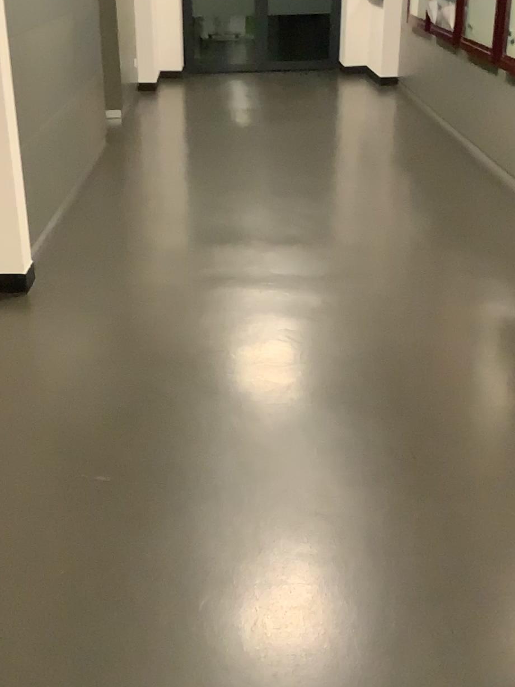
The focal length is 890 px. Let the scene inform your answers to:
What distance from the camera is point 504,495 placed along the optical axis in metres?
2.60

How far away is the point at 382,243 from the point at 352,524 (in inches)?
94.2

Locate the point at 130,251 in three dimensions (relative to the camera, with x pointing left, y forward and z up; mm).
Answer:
(650, 4507, 471)

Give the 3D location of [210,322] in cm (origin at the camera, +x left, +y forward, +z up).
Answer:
(20, 370, 9)

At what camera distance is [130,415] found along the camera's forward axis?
3007 mm

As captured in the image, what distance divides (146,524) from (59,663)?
538 mm

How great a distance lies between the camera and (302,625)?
6.90 ft

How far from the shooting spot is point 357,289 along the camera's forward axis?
4034mm

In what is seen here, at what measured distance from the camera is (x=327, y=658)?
2007 mm

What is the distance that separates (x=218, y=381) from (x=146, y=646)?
1.31 m

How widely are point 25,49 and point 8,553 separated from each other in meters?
2.84

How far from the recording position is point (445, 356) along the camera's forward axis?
340 centimetres

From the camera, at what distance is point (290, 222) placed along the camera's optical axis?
4.95 metres

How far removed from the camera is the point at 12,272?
4037 mm

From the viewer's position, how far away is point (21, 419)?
9.74 ft

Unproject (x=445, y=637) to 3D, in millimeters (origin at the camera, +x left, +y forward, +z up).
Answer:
(-420, 2073, -660)

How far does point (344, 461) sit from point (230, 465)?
0.34 m
